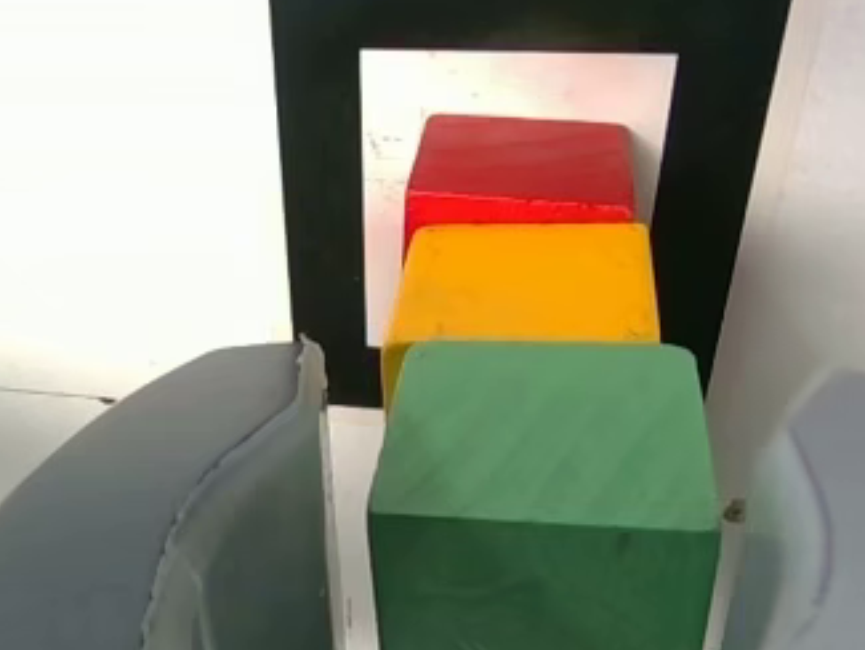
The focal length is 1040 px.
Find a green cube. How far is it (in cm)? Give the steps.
Position in the image: (589, 619)
Edge pixels: (370, 540), (716, 546)
Span in pixels = sqrt((716 - 370)^2 + (546 - 540)^2) = 346 px
Physical span ≈ 3.6 cm
Distance = focal length * physical span / span in pixels = 1040 * 3.6 / 346 = 10.8 cm
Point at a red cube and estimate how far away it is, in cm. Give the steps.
Position in the image: (483, 169)
Edge pixels: (408, 186), (628, 169)
Span in pixels = sqrt((628 - 408)^2 + (186 - 169)^2) = 221 px
Physical span ≈ 4.1 cm
Distance = focal length * physical span / span in pixels = 1040 * 4.1 / 221 = 19.3 cm
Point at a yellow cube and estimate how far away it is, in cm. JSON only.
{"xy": [475, 281], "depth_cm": 16.5}
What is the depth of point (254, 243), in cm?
24.0
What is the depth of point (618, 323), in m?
0.15
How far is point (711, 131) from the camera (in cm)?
20.4
